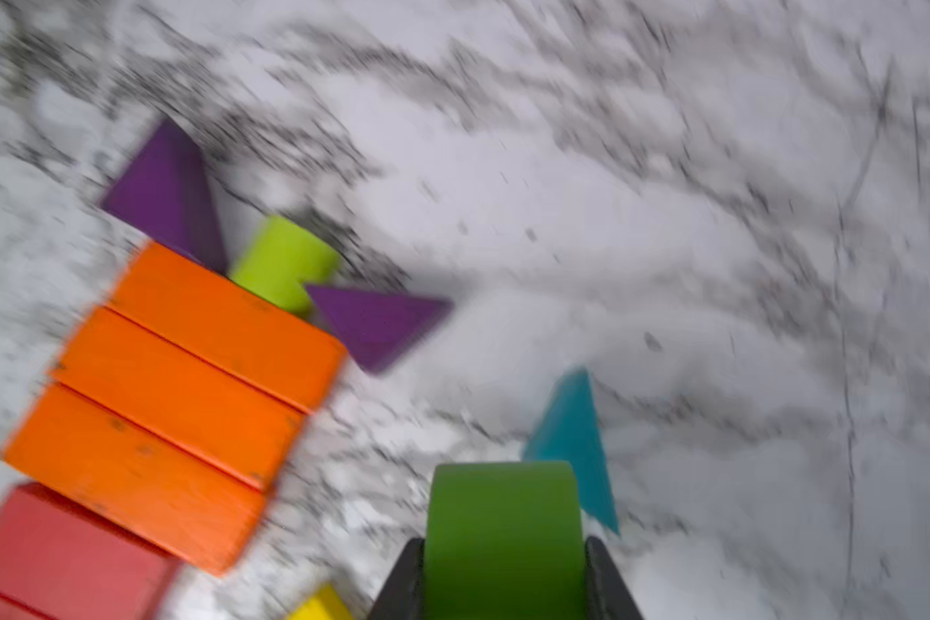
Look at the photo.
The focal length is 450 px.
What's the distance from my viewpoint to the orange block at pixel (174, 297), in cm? 18 cm
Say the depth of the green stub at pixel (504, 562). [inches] 3 in
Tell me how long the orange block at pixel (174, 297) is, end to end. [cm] 9 cm
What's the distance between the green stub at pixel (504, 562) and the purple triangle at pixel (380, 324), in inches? 4 in
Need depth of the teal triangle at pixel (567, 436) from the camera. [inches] 7 in
